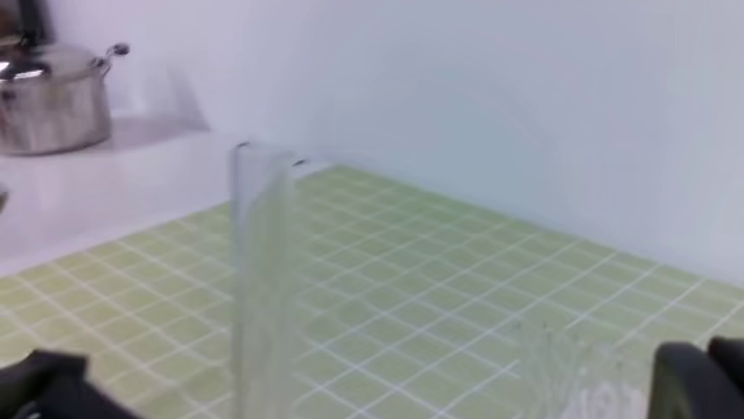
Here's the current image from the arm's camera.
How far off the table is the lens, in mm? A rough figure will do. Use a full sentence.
The camera is 363 mm above the table.
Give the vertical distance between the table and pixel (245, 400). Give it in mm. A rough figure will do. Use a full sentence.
Relative to the table, the height of pixel (245, 400) is 0 mm.
